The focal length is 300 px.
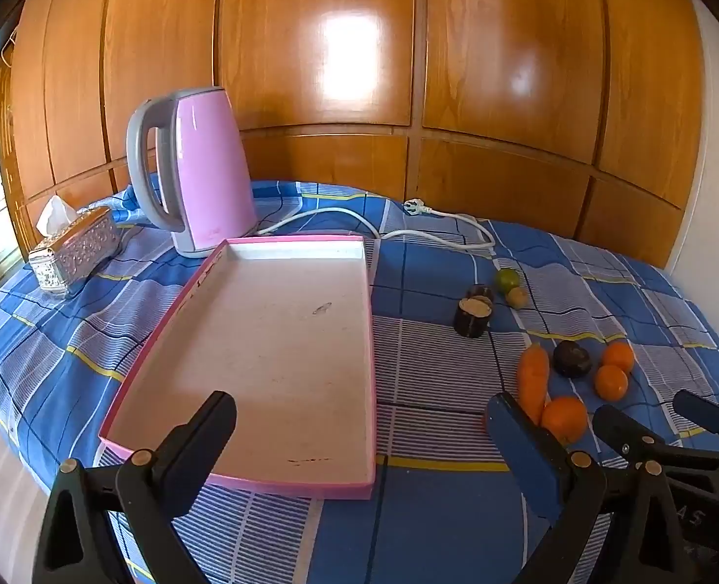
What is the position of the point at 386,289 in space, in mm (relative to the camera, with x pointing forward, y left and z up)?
(330, -29, 3)

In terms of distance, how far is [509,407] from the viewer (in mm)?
89

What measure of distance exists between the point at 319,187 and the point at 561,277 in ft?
1.43

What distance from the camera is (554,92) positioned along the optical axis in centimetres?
37.3

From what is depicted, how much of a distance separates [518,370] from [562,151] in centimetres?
47.2

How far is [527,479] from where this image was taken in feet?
0.22

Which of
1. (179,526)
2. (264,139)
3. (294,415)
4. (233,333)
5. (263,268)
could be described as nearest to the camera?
(179,526)

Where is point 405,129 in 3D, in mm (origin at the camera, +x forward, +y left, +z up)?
(476, -81, 290)

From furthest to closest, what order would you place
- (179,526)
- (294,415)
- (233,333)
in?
1. (233,333)
2. (294,415)
3. (179,526)

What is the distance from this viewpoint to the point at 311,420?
19.0cm

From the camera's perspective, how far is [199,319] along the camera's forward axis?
269mm

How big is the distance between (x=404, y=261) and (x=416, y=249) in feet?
0.10

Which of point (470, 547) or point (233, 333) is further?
point (233, 333)

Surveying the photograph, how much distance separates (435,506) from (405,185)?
1.658 feet

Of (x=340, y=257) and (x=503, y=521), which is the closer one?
(x=503, y=521)

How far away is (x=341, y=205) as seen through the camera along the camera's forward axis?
1.713 feet

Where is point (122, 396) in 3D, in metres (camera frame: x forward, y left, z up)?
(0.159, 0.173, -0.074)

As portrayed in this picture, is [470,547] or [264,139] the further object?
[264,139]

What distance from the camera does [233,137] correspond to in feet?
1.14

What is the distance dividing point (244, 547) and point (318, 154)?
0.56 m

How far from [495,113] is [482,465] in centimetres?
52.9

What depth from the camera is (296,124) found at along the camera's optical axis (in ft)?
1.58

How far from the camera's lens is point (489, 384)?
223 millimetres
